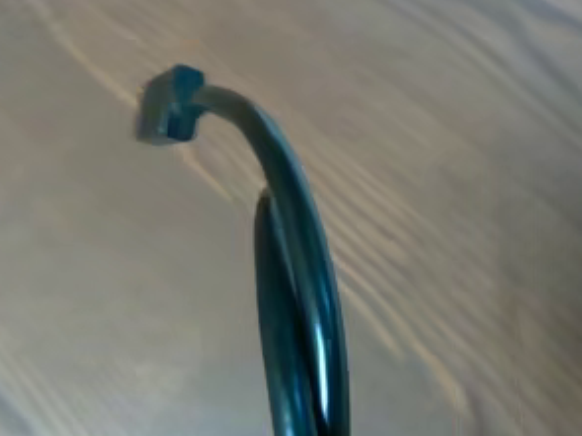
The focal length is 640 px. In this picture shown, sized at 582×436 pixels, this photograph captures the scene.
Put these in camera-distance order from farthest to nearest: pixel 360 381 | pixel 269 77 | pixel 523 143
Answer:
pixel 269 77, pixel 523 143, pixel 360 381

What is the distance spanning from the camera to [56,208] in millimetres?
459

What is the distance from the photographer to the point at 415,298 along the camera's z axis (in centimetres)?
40.3

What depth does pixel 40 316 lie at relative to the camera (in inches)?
16.84

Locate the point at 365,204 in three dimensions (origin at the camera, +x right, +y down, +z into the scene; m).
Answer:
(0.051, -0.009, 0.434)

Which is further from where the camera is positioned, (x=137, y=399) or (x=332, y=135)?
(x=332, y=135)

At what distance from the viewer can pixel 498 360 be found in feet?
1.253

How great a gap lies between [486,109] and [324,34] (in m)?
0.135

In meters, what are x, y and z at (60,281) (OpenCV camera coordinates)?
(-0.154, 0.043, 0.436)

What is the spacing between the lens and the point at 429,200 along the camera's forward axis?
43.1 centimetres

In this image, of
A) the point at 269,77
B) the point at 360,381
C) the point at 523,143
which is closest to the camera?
the point at 360,381

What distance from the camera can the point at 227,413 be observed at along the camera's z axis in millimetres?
387

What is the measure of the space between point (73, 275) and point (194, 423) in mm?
132

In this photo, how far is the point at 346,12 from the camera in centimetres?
50.2

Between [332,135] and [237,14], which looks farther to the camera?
[237,14]

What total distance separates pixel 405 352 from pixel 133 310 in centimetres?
17.8

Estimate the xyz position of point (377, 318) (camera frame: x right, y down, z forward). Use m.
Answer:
(0.055, 0.064, 0.401)

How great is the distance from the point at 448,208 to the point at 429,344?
9.4 cm

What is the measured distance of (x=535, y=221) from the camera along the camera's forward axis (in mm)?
416

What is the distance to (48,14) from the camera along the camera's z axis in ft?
1.742

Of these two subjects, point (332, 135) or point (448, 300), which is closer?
point (448, 300)

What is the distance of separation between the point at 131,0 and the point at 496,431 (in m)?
0.419

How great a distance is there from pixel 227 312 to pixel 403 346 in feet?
0.374
